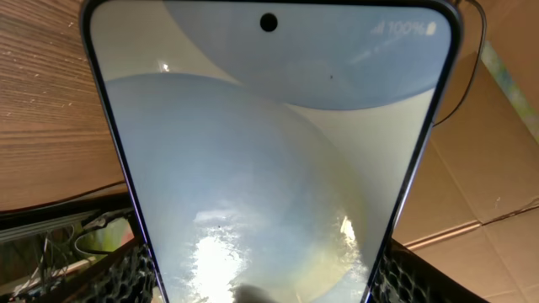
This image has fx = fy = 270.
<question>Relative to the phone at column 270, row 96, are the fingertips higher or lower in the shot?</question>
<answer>lower</answer>
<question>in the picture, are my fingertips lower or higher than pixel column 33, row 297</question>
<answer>higher</answer>
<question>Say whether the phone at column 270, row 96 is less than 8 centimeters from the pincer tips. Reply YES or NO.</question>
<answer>YES</answer>
